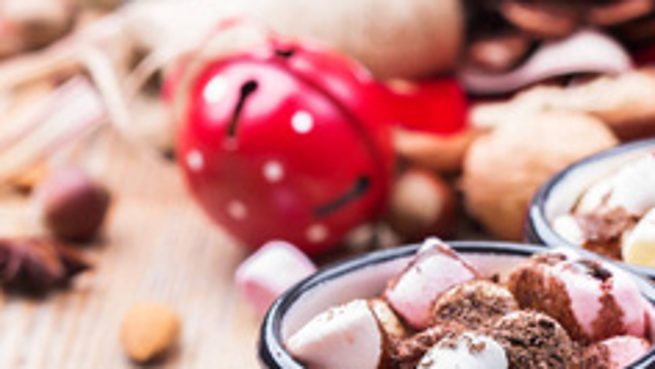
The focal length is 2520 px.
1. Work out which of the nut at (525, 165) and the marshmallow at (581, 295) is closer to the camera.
Closer: the marshmallow
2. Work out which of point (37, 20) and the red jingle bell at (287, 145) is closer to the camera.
Closer: the red jingle bell at (287, 145)
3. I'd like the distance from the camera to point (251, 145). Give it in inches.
Maybe 27 in.
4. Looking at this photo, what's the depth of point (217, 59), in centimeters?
Approximately 70 cm.
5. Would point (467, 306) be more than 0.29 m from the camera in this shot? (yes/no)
yes
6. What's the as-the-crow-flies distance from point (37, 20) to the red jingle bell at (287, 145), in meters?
0.23 m or so.
